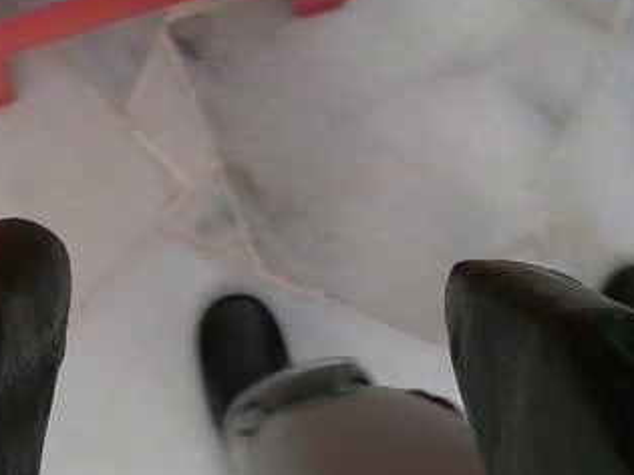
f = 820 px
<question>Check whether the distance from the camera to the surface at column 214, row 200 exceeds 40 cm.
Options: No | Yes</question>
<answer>Yes</answer>
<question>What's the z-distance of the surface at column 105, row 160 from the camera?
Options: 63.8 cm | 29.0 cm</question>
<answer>63.8 cm</answer>
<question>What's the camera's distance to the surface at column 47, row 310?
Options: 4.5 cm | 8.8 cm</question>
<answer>8.8 cm</answer>
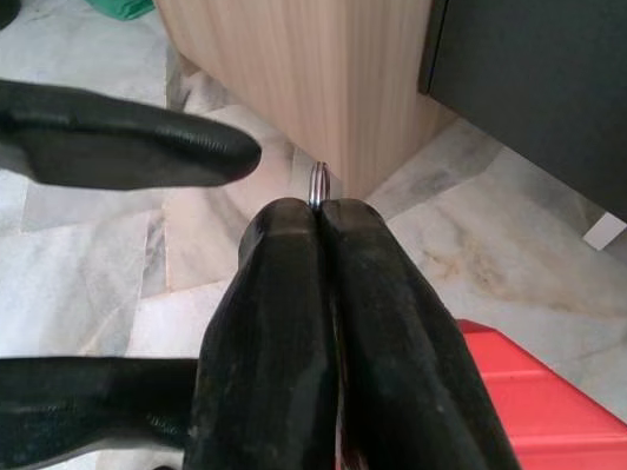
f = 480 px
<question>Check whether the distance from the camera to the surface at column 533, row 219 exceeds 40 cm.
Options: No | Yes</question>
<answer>Yes</answer>
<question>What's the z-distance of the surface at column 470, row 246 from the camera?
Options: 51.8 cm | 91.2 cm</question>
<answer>91.2 cm</answer>
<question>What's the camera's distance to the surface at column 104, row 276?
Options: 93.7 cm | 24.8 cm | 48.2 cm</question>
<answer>93.7 cm</answer>
